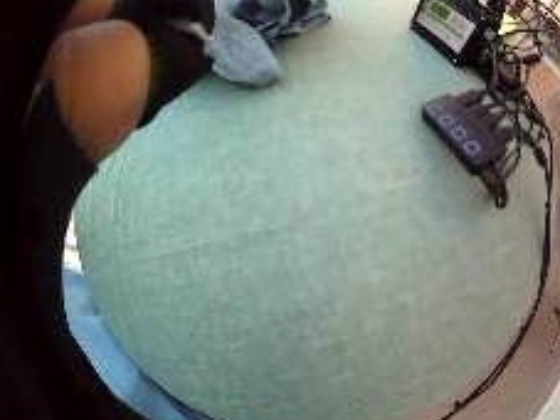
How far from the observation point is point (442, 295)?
4.36 inches

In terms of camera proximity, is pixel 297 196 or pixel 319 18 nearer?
pixel 297 196

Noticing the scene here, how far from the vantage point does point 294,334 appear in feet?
0.411

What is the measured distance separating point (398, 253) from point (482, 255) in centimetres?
8.5

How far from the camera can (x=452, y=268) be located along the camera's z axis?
11.3 centimetres

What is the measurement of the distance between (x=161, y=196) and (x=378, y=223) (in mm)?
182

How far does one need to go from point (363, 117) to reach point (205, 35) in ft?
0.614

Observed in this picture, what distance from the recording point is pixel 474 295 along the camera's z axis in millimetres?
102

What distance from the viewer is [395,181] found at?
0.138 metres

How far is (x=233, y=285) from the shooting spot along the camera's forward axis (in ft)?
0.451

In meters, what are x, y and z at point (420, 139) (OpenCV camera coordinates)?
(0.124, -0.062, 0.142)

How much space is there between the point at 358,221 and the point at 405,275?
5.4 centimetres

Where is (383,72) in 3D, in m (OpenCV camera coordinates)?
(0.107, -0.152, 0.167)

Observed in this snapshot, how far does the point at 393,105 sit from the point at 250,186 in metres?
0.153

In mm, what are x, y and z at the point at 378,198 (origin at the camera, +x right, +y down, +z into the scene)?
(73, -7, 138)

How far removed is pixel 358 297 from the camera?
12.4 centimetres

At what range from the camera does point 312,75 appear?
0.177 meters

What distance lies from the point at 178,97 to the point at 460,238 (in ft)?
1.043

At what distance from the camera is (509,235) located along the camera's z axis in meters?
0.102

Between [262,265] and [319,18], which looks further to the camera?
[319,18]

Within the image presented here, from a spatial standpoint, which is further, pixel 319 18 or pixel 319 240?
pixel 319 18
